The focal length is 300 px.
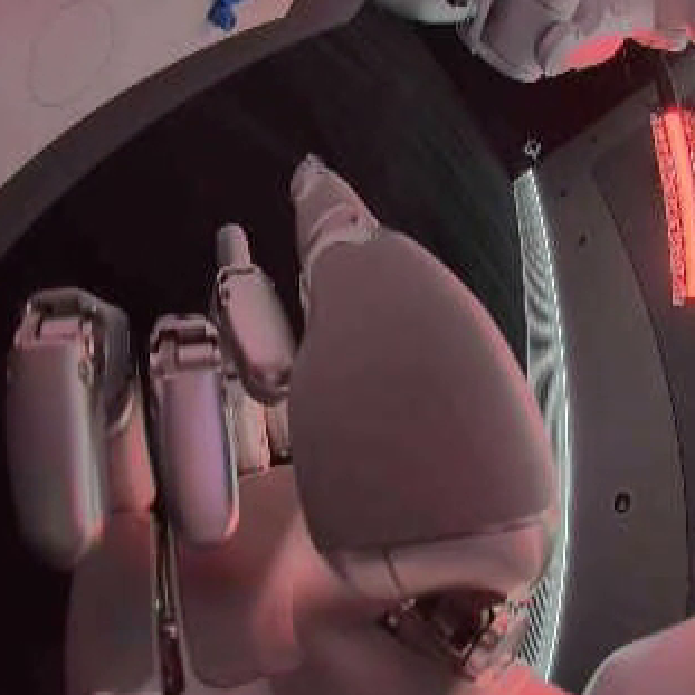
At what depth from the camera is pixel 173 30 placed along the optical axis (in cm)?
15.5

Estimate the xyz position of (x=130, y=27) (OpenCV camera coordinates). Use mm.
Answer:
(-143, -165, 116)

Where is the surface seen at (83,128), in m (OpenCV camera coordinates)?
(-0.209, -0.131, 0.151)

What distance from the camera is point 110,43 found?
11.1 centimetres

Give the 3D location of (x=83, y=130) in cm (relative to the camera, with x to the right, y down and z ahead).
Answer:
(-21.1, -13.1, 15.3)

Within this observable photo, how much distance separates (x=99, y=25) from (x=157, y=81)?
12.0 cm

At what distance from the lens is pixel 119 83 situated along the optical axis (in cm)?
14.6

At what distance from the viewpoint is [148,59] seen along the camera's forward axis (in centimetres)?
15.5

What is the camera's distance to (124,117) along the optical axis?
0.19 metres

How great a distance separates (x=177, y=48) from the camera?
6.93 inches

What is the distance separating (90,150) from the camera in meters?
0.18

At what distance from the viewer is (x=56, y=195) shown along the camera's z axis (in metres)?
0.17

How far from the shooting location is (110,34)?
106 mm
